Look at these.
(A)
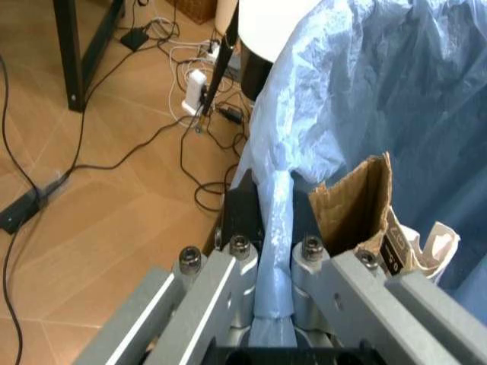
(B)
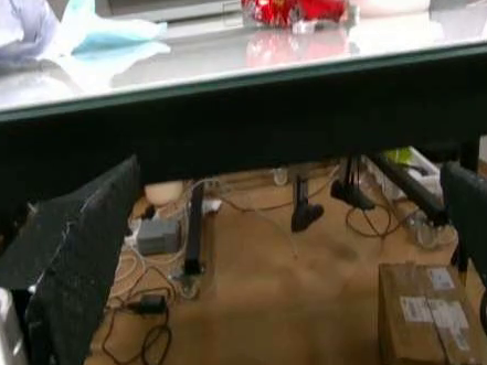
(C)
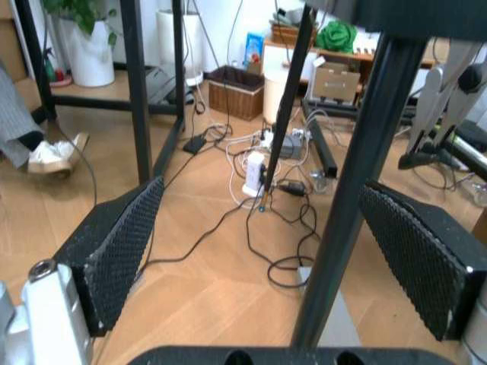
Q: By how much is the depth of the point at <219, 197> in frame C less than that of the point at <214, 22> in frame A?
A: 62.1 cm
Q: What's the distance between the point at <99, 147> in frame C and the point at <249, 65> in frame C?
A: 143.1 cm
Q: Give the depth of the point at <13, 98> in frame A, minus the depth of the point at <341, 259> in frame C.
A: 61.9 cm
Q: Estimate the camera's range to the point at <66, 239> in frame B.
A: 7.9 cm
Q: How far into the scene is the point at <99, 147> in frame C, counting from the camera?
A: 147.3 cm
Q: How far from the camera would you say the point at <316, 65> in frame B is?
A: 18.7 cm
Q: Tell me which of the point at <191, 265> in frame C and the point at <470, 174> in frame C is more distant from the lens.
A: The point at <470, 174> in frame C
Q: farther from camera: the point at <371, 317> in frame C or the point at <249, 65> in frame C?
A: The point at <249, 65> in frame C
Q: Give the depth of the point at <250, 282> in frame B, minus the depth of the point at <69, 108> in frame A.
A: 36.8 cm
